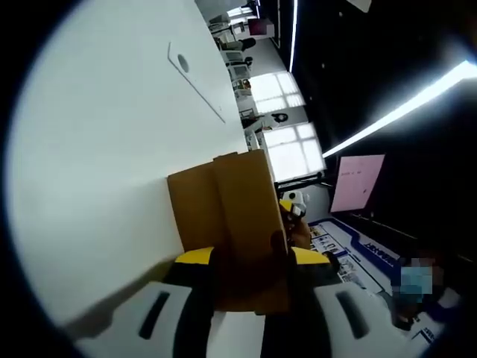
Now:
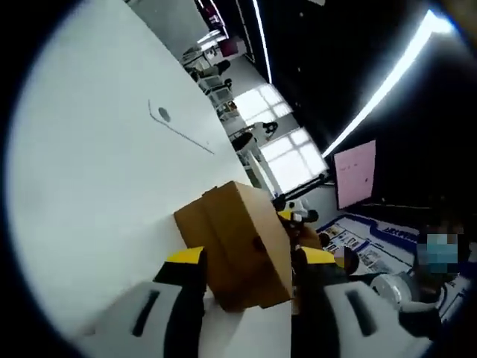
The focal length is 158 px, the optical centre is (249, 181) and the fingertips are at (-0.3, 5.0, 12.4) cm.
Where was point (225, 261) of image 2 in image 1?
[228, 249]
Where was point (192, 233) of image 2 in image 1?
[188, 202]
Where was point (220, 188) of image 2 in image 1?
[242, 155]
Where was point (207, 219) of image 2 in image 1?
[215, 189]
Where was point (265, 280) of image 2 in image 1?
[270, 282]
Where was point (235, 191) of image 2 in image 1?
[263, 161]
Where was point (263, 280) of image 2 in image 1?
[267, 282]
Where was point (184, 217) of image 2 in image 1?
[181, 182]
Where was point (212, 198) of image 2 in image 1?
[229, 164]
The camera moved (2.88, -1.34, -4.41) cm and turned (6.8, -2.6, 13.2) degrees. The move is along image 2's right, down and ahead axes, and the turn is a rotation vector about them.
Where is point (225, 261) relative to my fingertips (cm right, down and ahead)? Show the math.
Match in image 1: (228, 249)
Lens distortion: too large to triangulate
Depth ≈ 15.6 cm
Right of the camera ≈ -2.6 cm
Down from the camera ≈ 8.8 cm
Offset = (right, down, depth) − fingertips = (-2.6, 8.8, 15.6) − (-0.3, 5.0, 12.4) = (-2.3, 3.8, 3.2) cm
Is that point where the fingertips would close? no
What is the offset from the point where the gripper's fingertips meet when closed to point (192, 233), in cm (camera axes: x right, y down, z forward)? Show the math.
Match in image 1: (188, 202)
Lens distortion: too large to triangulate
Depth ≈ 17.1 cm
Right of the camera ≈ -6.7 cm
Down from the camera ≈ 6.2 cm
Offset = (right, down, depth) − fingertips = (-6.7, 6.2, 17.1) − (-0.3, 5.0, 12.4) = (-6.4, 1.2, 4.7) cm
Is that point where the fingertips would close? no
